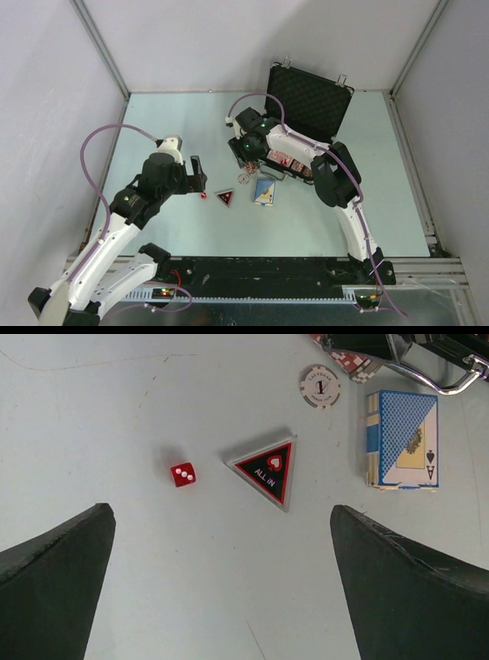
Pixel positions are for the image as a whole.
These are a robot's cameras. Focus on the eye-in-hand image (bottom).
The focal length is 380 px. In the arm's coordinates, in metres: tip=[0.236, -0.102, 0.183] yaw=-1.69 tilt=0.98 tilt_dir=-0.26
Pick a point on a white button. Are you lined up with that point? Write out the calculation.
White button: at (318, 385)
Going straight down, the gripper lands at: (177, 504)
Error right in the image ~ 0.131 m
Error up in the image ~ 0.111 m
Image right, in the arm's axes = (cos(yaw), sin(yaw)) = (cos(-1.69), sin(-1.69)) = (-0.119, -0.993)
Image up, in the arm's axes = (-sin(yaw), cos(yaw)) = (0.993, -0.119)
Move = error right * image right + error up * image up = 0.131 * (-0.119, -0.993) + 0.111 * (0.993, -0.119) = (0.095, -0.143) m
Goal = tip + move = (0.236, -0.102) + (0.095, -0.143) = (0.331, -0.245) m
Length of the move = sqrt(0.095**2 + (-0.143)**2) = 0.172 m
Lined up (within 0.02 m)? 0.172 >= 0.02, so no
